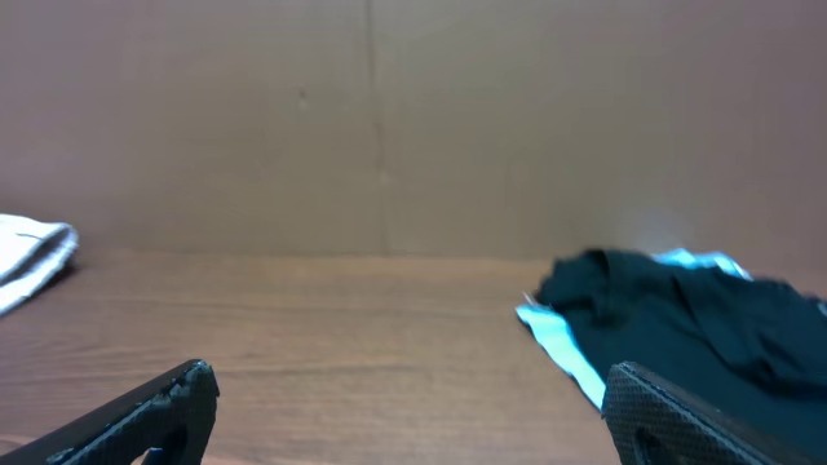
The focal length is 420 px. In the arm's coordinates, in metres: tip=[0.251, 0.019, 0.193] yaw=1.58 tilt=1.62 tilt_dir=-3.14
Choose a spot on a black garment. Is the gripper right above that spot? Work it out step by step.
Black garment: at (725, 331)
Going straight down, the gripper lands: below the image
Gap right in the image ≈ 0.284 m
Gap up in the image ≈ 0.246 m
Image right, in the arm's axes = (cos(yaw), sin(yaw)) = (cos(1.58), sin(1.58)) = (-0.009, 1.000)
Image up, in the arm's axes = (-sin(yaw), cos(yaw)) = (-1.000, -0.009)
Move = gap right · image right + gap up · image up = 0.284 · (-0.009, 1.000) + 0.246 · (-1.000, -0.009) = (-0.249, 0.282) m
Target = tip + move = (0.251, 0.019) + (-0.249, 0.282) = (0.002, 0.301) m
Length of the move = √((-0.249)² + 0.282²) = 0.376 m
Lined up (within 0.02 m)? 0.376 ≥ 0.02, so no
